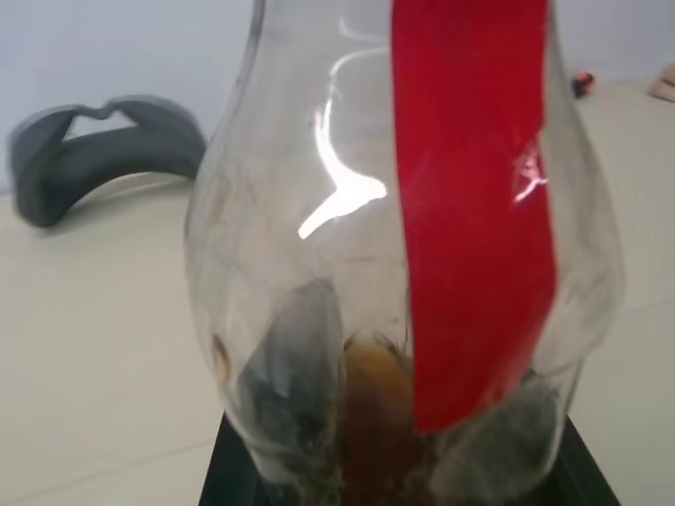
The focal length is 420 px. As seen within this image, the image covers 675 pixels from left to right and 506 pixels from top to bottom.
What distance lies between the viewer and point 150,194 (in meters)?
0.421

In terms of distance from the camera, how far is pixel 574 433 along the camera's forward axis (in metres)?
0.085

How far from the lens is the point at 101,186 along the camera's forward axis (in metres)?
0.440

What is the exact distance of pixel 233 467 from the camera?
61mm

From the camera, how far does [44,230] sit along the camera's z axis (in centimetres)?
38.0

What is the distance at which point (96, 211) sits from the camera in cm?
40.3

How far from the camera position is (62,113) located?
344mm

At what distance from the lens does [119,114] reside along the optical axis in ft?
1.218
